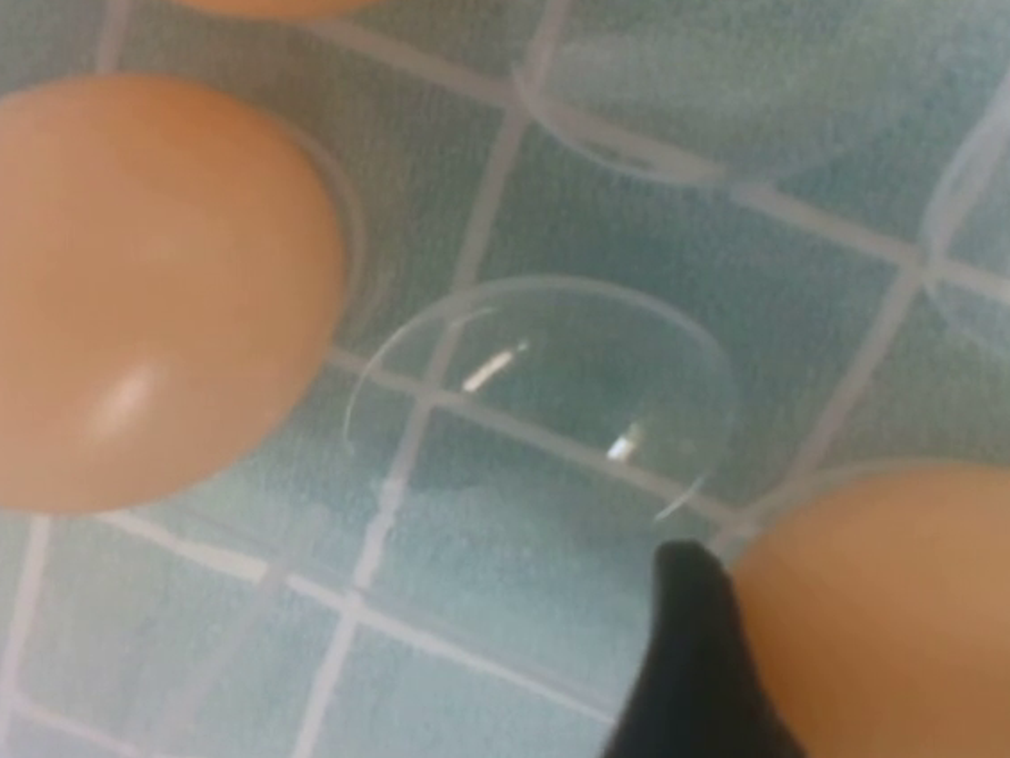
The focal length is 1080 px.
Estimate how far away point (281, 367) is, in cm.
11.3
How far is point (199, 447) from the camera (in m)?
0.112
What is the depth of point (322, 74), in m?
0.126
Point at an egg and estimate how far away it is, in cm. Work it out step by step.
Position in the image: (159, 267)
Edge pixels: (160, 77), (160, 494)
Apparent span = 494 - 77 = 417 px
Actual span ≈ 4.3 cm
Depth = focal length · actual span / apparent span = 1080 · 4.3 / 417 = 11.1 cm
